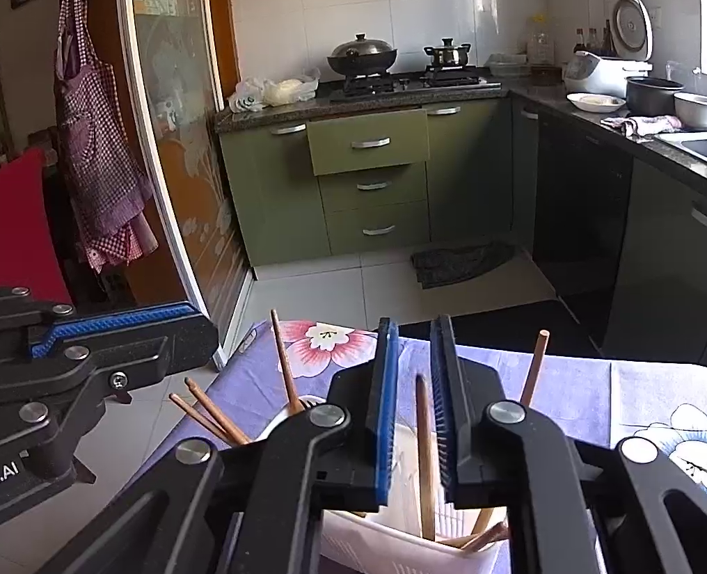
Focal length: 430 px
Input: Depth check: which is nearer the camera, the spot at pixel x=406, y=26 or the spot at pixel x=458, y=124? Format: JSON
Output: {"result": "spot at pixel x=458, y=124"}
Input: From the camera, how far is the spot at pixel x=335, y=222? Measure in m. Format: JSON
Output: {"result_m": 1.91}
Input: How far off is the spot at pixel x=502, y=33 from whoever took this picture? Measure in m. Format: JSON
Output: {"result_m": 1.91}
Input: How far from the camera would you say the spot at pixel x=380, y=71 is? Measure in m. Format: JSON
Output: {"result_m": 1.74}
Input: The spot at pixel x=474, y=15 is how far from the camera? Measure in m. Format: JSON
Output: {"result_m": 1.86}
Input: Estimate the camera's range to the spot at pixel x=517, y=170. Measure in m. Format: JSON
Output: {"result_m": 1.73}
